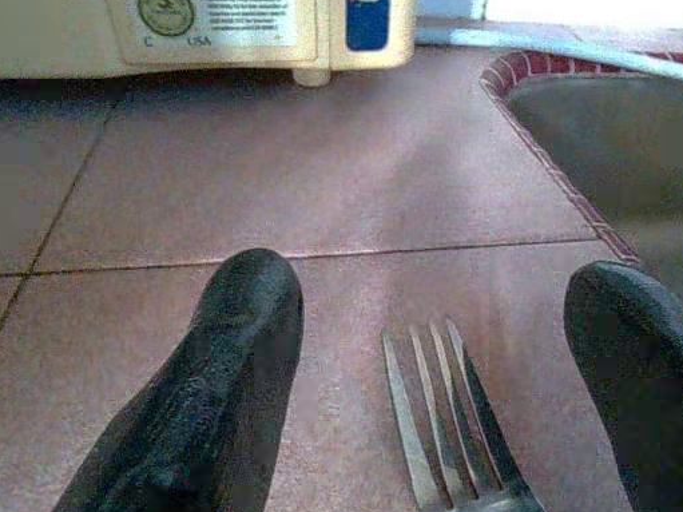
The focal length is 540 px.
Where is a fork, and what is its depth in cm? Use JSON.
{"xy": [464, 499], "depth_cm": 11.6}
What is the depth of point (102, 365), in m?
0.13
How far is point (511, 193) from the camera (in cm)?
21.7
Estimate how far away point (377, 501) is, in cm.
11.4
